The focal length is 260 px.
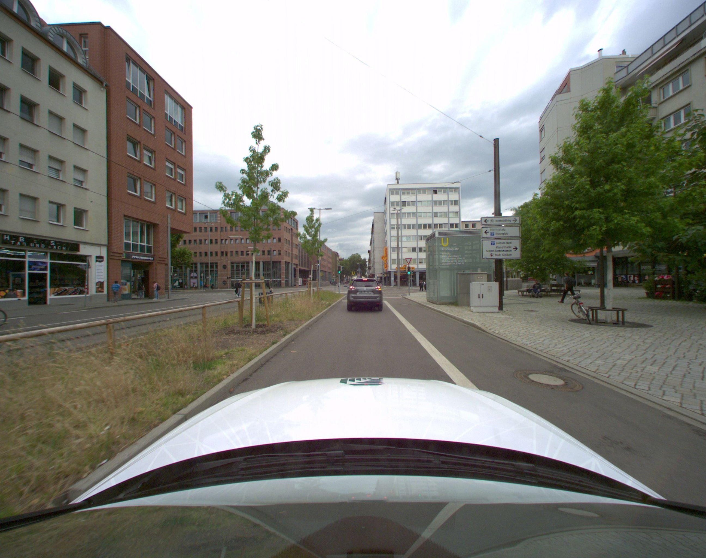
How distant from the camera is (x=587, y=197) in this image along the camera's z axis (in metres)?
8.08

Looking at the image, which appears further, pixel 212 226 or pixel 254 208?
pixel 212 226

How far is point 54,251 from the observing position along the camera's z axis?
17.4 m

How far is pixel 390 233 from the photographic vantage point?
64.9 m

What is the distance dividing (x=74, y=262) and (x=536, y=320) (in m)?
28.3

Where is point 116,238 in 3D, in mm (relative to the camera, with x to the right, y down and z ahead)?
(-19878, -3172, 21716)

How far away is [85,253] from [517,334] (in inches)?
1078

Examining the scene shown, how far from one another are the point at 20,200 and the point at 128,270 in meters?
8.79

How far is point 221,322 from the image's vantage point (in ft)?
29.4

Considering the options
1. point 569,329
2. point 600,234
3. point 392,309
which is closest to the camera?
point 569,329

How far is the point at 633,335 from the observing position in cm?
675

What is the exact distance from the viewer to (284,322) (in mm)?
9208

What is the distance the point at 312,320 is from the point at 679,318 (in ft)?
41.9

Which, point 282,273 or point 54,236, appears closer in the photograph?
point 54,236

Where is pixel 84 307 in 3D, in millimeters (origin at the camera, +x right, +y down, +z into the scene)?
(-17544, 1914, 16952)

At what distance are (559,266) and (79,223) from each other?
36158 millimetres

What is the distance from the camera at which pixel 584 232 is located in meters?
8.38

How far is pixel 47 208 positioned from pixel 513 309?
28637 mm

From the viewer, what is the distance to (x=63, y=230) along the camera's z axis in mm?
17963

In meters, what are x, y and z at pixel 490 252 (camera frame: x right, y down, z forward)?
(6.30, -1.14, 12.51)

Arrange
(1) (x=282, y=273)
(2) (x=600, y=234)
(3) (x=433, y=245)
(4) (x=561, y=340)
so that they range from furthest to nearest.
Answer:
(1) (x=282, y=273) > (3) (x=433, y=245) > (2) (x=600, y=234) > (4) (x=561, y=340)

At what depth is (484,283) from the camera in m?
11.9

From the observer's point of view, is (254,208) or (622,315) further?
(622,315)
